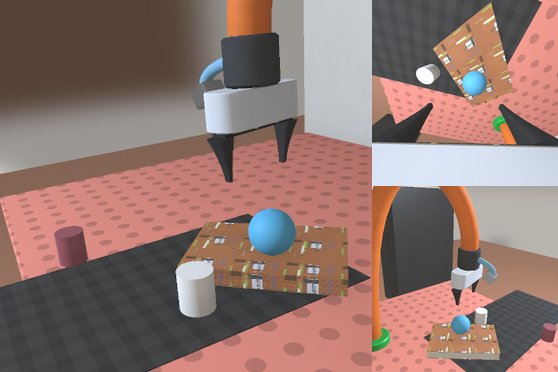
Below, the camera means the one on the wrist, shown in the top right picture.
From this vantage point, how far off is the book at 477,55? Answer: 15.9 centimeters.
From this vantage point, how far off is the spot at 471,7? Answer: 13.6 centimeters.
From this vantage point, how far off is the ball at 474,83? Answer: 13.6 centimeters.
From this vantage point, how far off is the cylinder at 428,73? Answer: 16.1 centimeters.
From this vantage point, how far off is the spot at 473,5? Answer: 13.5 centimeters.
